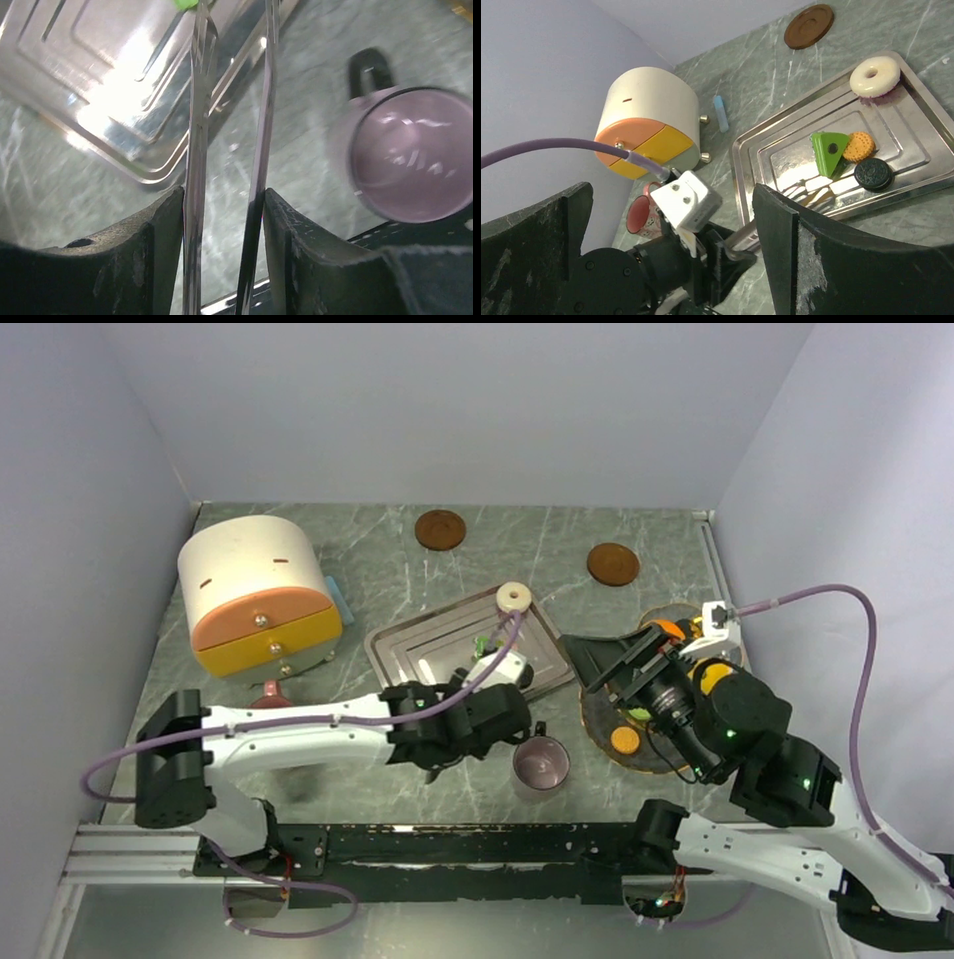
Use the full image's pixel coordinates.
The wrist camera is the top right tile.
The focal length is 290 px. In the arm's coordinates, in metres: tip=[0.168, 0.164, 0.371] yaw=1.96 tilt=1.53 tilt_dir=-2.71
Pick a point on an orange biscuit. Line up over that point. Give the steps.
Orange biscuit: pixel (859, 146)
Where the gripper would land: (888, 294)
Offset right in the image ~ 0.041 m (measured in the arm's xy plane; from this camera angle, the point appears left of the landing spot)
Offset up in the image ~ 0.201 m
Image right, in the arm's axes = (cos(yaw), sin(yaw)) = (cos(1.96), sin(1.96)) = (-0.379, 0.925)
Image up, in the arm's axes = (-sin(yaw), cos(yaw)) = (-0.925, -0.379)
Move = offset right * image right + offset up * image up = 0.041 * (-0.379, 0.925) + 0.201 * (-0.925, -0.379) = (-0.201, -0.038) m
Target = tip + move = (0.168, 0.164) + (-0.201, -0.038) = (-0.033, 0.126) m
Distance to move = sqrt((-0.201)**2 + (-0.038)**2) = 0.205 m
Lined up before the move (within 0.02 m)? 0.205 >= 0.02, so no
